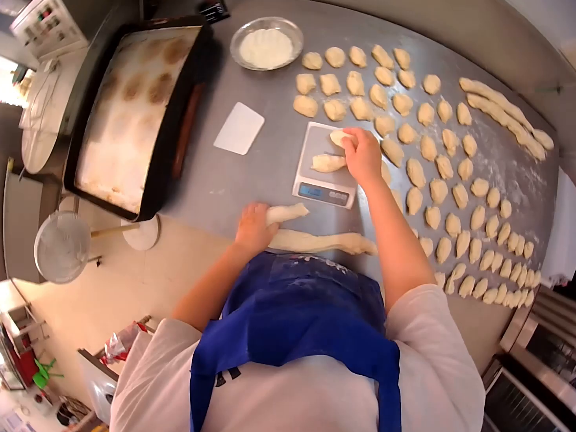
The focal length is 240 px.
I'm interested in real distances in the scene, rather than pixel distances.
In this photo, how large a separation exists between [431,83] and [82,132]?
3.657 ft

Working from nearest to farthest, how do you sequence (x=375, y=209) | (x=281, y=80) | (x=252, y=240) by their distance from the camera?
1. (x=375, y=209)
2. (x=252, y=240)
3. (x=281, y=80)

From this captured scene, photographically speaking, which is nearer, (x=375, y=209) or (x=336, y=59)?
(x=375, y=209)

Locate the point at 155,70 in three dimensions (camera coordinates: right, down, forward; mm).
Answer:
(-383, -411, 520)

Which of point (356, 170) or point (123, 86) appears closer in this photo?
point (356, 170)

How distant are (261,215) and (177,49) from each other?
1.755 ft

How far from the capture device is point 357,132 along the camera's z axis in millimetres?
474

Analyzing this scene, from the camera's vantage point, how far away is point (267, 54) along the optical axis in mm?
541

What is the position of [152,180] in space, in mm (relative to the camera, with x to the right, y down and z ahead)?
(-336, -86, 524)

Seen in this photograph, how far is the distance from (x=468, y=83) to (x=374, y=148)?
0.466m

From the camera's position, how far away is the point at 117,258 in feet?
4.656

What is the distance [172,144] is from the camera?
563mm

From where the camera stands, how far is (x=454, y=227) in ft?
1.824

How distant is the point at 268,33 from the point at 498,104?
2.450 ft

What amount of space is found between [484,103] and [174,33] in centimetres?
99.6

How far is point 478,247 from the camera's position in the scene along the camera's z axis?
1.817 ft

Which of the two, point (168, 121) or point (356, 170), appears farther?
point (168, 121)

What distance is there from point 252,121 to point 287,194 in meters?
0.208

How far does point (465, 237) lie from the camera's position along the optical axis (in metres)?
0.554

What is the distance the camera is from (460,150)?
0.539 m

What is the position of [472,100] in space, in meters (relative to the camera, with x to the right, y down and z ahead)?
(0.567, -0.349, 0.515)

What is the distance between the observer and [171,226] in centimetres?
137.6

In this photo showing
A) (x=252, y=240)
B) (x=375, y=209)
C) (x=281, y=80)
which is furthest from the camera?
(x=281, y=80)
